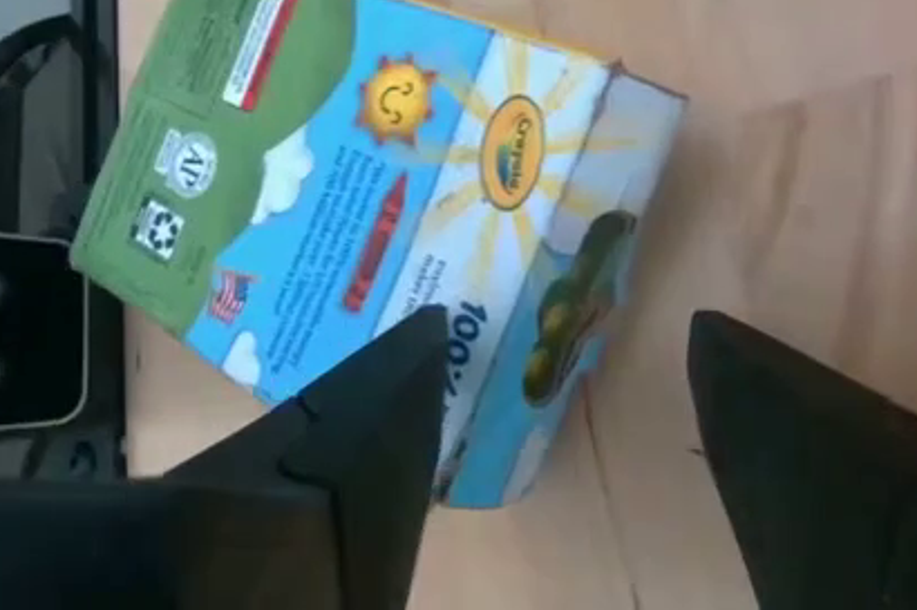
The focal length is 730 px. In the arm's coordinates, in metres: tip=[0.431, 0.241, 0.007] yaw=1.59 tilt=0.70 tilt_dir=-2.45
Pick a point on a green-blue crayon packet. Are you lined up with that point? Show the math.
Green-blue crayon packet: pixel (390, 273)
Going straight down, the gripper lands at: (582, 336)
Gap right in the picture: about -0.026 m
Gap up in the picture: about 0.009 m
Picture right, in the arm's axes = (cos(yaw), sin(yaw)) = (cos(1.59), sin(1.59)) = (-0.019, 1.000)
Picture up, in the arm's axes = (-sin(yaw), cos(yaw)) = (-1.000, -0.019)
Move = gap right * picture right + gap up * picture up = -0.026 * (-0.019, 1.000) + 0.009 * (-1.000, -0.019) = (-0.009, -0.026) m
Goal = tip + move = (0.431, 0.241) + (-0.009, -0.026) = (0.422, 0.215) m
Length of the move = sqrt((-0.009)^2 + (-0.026)^2) = 0.028 m
Lined up (within 0.02 m)? 0.028 >= 0.02, so no
